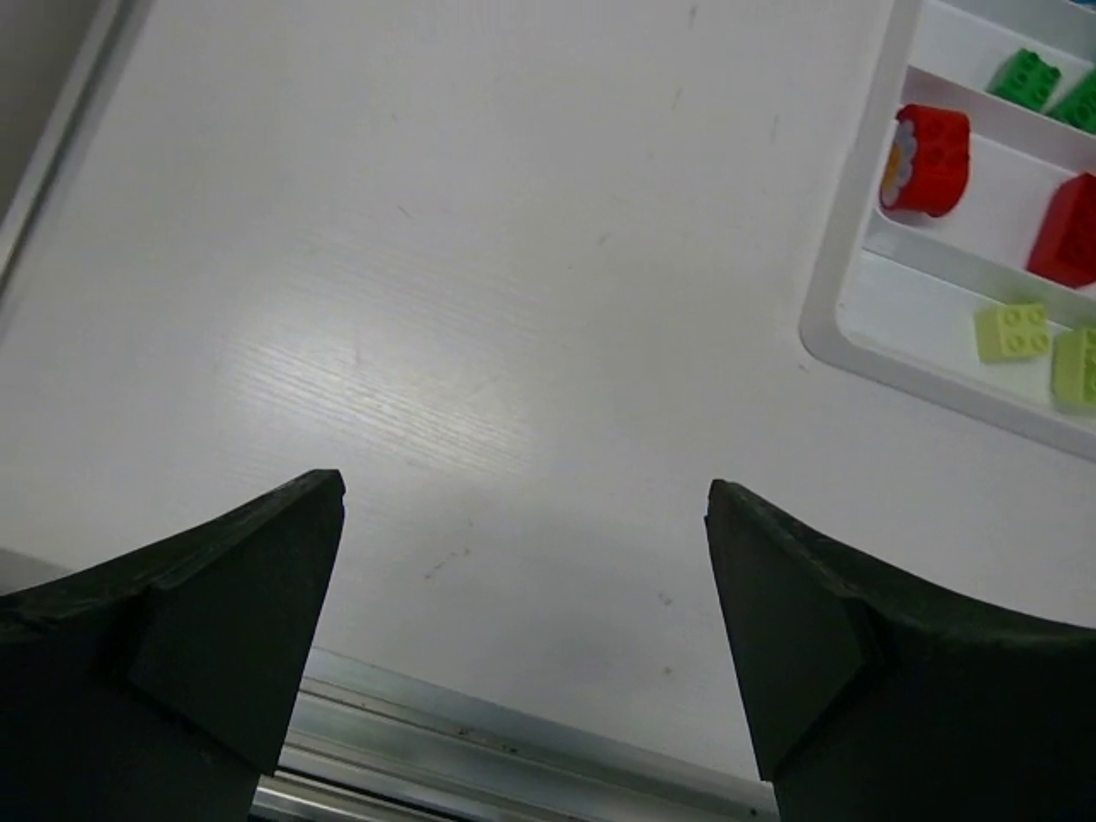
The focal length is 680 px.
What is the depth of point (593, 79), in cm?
40.7
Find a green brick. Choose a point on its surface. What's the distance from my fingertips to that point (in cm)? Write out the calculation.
Where the fingertips would meet: at (520, 492), depth ≈ 14.9 cm
Green brick: at (1011, 333), depth ≈ 39.8 cm
Forward = object depth - fingertip depth = 39.8 - 14.9 = 24.9 cm
Right of the fingertips ≈ 28.3 cm
Down from the fingertips ≈ -6.7 cm
Distance = sqrt(forward^2 + right^2 + down^2) = sqrt(24.9^2 + 28.3^2 + (-6.7)^2) = 38.3 cm
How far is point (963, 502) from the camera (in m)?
0.407
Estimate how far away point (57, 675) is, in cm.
6.4
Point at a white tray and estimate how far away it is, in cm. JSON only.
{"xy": [896, 295], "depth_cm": 41.2}
